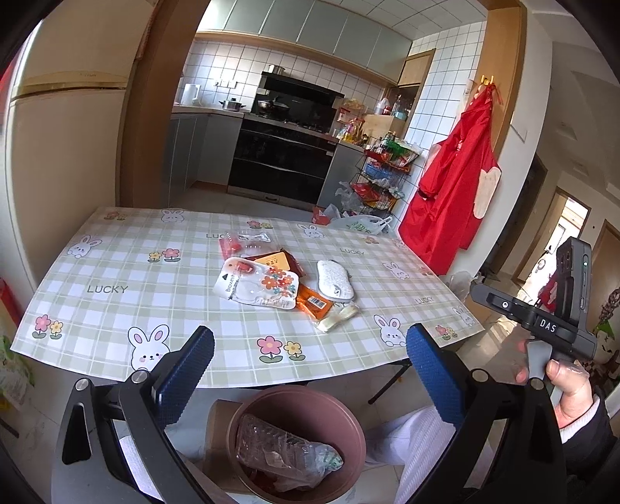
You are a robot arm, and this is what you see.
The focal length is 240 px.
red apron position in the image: (453,182)
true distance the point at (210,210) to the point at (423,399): 1.929 m
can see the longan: false
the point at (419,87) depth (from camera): 1.559 m
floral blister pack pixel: (259,286)
